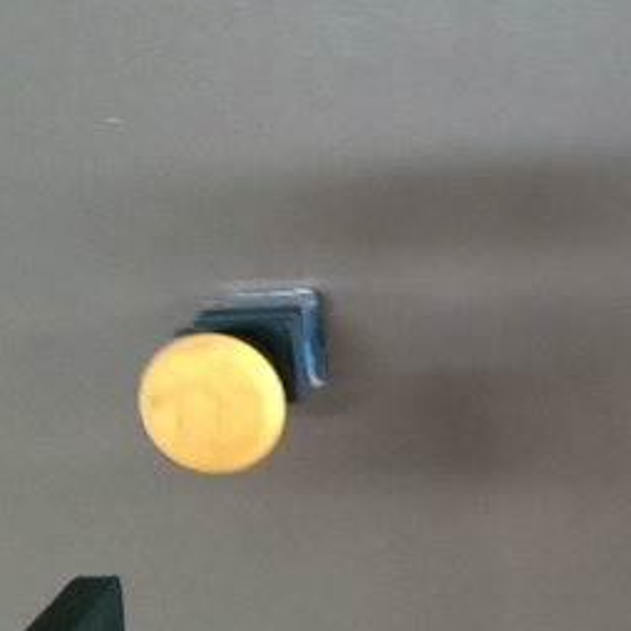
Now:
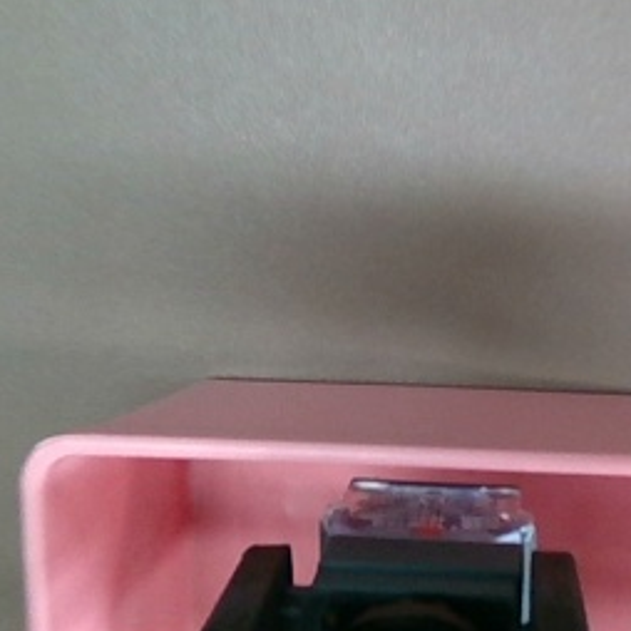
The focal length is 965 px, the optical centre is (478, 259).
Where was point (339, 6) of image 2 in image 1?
out of view
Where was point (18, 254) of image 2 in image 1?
out of view
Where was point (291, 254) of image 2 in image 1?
out of view
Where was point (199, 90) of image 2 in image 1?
out of view
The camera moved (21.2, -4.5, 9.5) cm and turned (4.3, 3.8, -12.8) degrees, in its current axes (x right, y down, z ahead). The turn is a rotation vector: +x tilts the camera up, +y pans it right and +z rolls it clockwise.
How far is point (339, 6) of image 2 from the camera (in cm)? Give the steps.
In image 1: out of view, so can't triangulate
Depth by eye ≈ 22.3 cm
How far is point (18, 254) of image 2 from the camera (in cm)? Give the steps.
In image 1: out of view, so can't triangulate
Depth by eye ≈ 22.8 cm
